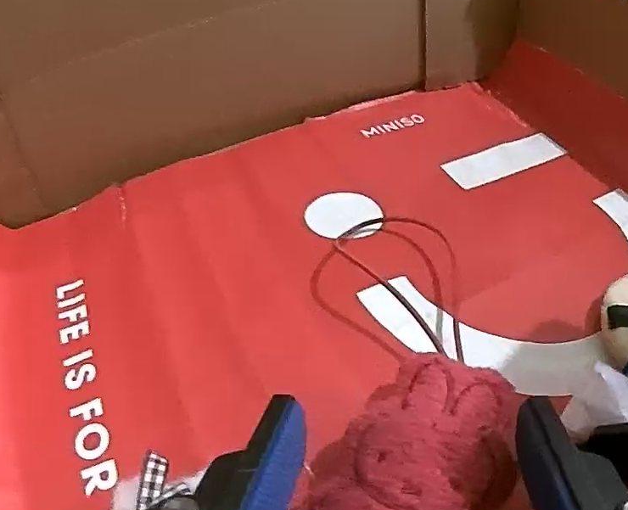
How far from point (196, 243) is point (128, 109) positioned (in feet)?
0.248

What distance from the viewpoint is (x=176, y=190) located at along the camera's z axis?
0.786 feet

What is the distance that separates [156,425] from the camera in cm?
15.4

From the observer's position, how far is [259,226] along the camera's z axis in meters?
0.215

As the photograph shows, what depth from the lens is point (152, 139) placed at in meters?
0.243

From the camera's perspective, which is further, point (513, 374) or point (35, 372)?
point (35, 372)

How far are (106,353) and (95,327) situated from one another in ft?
0.049

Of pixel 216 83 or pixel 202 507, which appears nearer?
pixel 202 507

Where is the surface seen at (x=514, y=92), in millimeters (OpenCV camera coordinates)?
(112, -95, 275)

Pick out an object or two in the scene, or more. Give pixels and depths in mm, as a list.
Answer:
- cardboard box [210, 15]: 216 mm
- red plush [412, 498]: 99 mm

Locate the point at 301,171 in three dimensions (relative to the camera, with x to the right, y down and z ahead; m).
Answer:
(-0.006, -0.038, 0.240)

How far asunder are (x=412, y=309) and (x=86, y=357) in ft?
0.392

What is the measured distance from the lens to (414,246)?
0.199 metres

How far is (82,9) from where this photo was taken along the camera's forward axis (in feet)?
0.623

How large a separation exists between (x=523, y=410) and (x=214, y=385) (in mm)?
98

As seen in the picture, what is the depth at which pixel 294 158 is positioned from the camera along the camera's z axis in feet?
0.814

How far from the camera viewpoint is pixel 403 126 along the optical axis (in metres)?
0.261

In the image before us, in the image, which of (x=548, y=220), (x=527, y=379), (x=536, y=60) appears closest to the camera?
(x=527, y=379)
